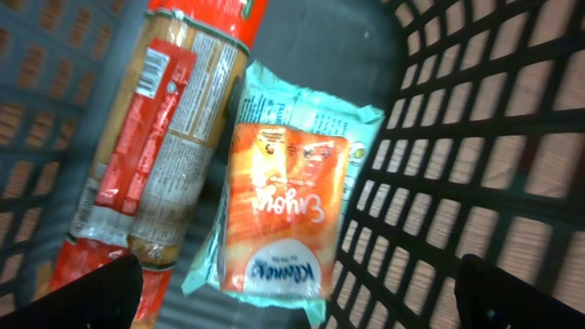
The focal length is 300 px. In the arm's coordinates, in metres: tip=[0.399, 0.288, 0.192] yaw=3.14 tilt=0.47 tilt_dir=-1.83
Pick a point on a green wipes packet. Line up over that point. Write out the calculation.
Green wipes packet: at (277, 103)
Going straight down, the gripper lands at: (280, 241)
Gap right in the picture: about 0.000 m
Gap up in the picture: about 0.065 m
Picture right, in the arm's axes = (cos(yaw), sin(yaw)) = (cos(3.14), sin(3.14)) = (-1.000, 0.002)
Picture up, in the arm's axes = (-sin(yaw), cos(yaw)) = (-0.002, -1.000)
Move = gap right * picture right + gap up * picture up = 0.000 * (-1.000, 0.002) + 0.065 * (-0.002, -1.000) = (0.000, -0.065) m
New position = tip + move = (0.399, 0.288) + (0.000, -0.065) = (0.399, 0.223) m
Distance to move = sqrt(0.000^2 + (-0.065)^2) = 0.065 m
Lined up to begin with (within 0.02 m)? 0.065 >= 0.02, so no
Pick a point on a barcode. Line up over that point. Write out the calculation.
Barcode: at (157, 59)
Going straight down, the gripper lands at: (280, 241)
Gap right in the picture: about -0.081 m
Gap up in the picture: about 0.108 m
Picture right, in the arm's axes = (cos(yaw), sin(yaw)) = (cos(3.14), sin(3.14)) = (-1.000, 0.002)
Picture up, in the arm's axes = (-sin(yaw), cos(yaw)) = (-0.002, -1.000)
Move = gap right * picture right + gap up * picture up = -0.081 * (-1.000, 0.002) + 0.108 * (-0.002, -1.000) = (0.081, -0.108) m
New position = tip + move = (0.399, 0.288) + (0.081, -0.108) = (0.480, 0.180) m
Distance to move = sqrt(0.081^2 + (-0.108)^2) = 0.135 m
Lined up to begin with (within 0.02 m)? 0.135 >= 0.02, so no
